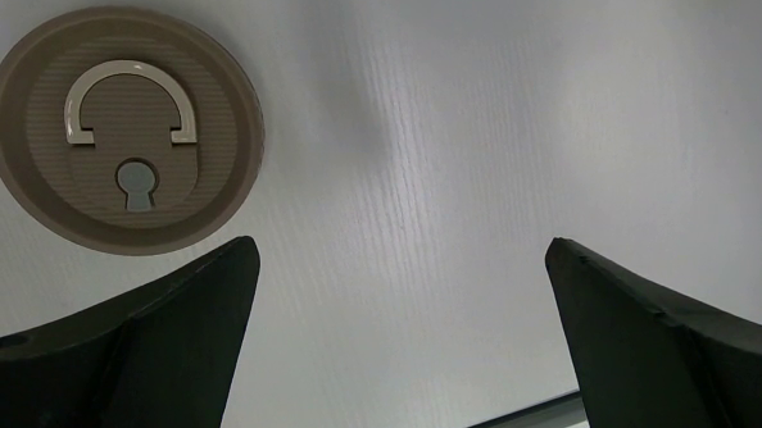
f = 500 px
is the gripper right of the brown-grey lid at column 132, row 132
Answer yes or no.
Yes
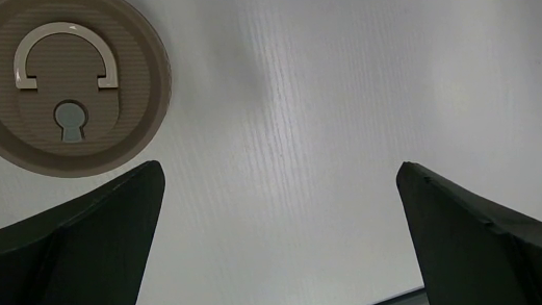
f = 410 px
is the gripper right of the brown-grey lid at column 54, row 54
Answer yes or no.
Yes
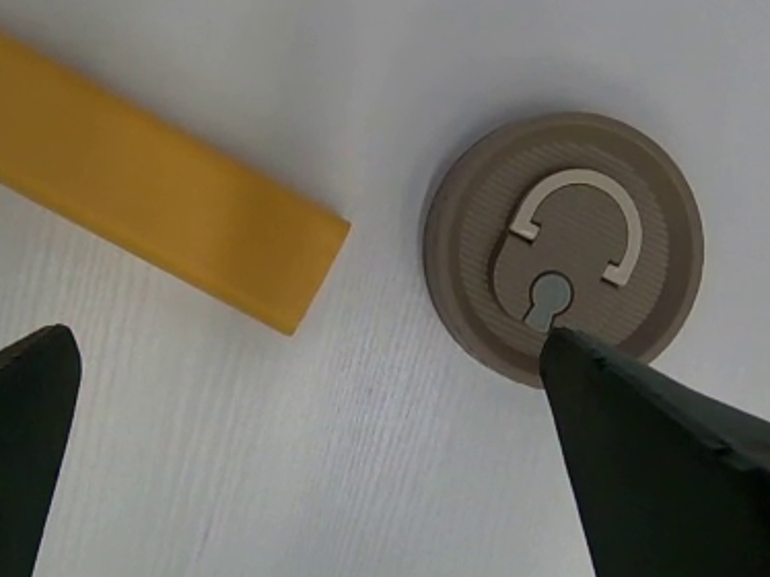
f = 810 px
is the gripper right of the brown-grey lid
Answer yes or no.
No
